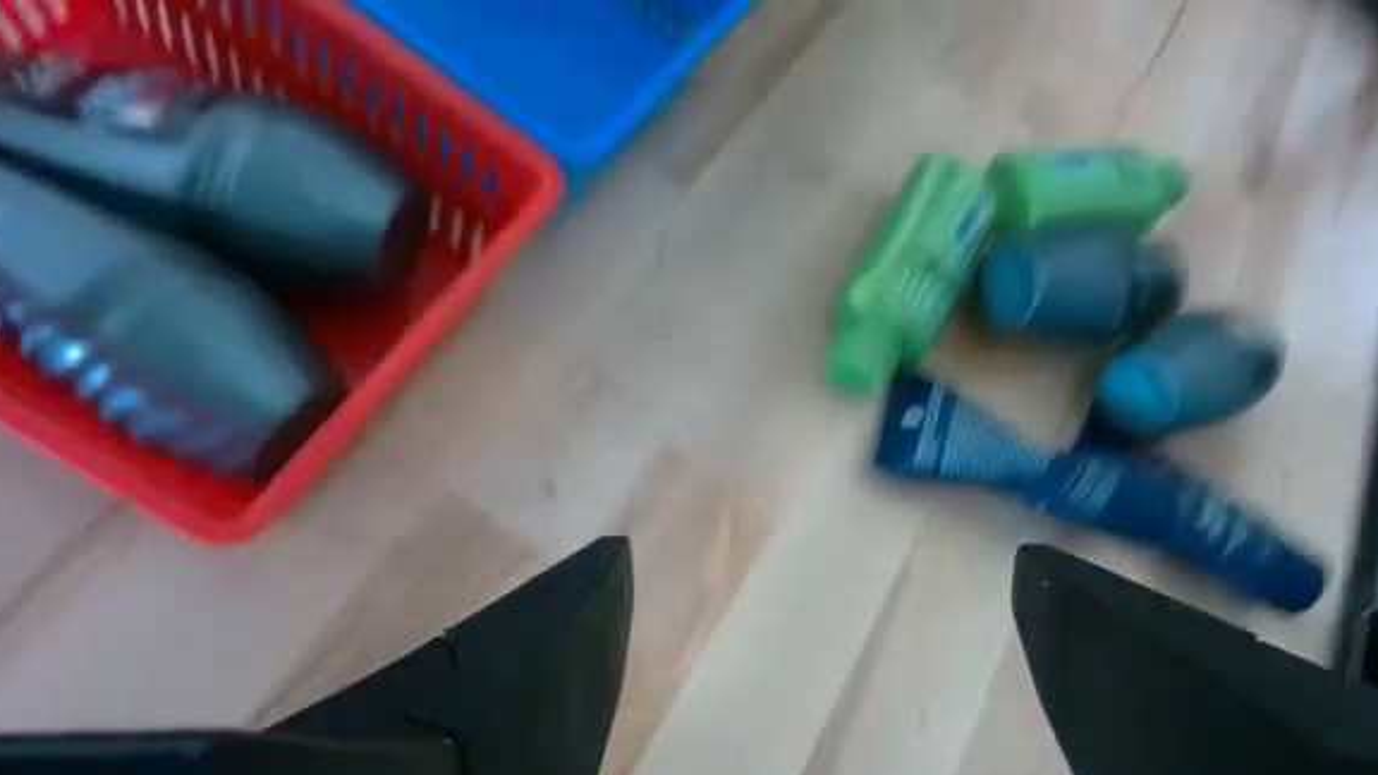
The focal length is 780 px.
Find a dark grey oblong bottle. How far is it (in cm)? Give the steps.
Location: (135, 321)
Edges: (86, 402), (183, 245)
Span in pixels = √((183 − 86)² + (402 − 245)²) = 185 px
Actual span ≈ 3.8 cm
Distance from the camera = focal length × actual span ÷ span in pixels = 780 × 3.8 ÷ 185 = 16.0 cm
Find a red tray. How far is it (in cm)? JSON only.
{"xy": [295, 49], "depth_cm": 19.2}
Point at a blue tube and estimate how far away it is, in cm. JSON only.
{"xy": [1139, 501], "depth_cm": 26.3}
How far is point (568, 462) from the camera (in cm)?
22.9
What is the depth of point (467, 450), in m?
0.220
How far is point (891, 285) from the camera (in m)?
0.261
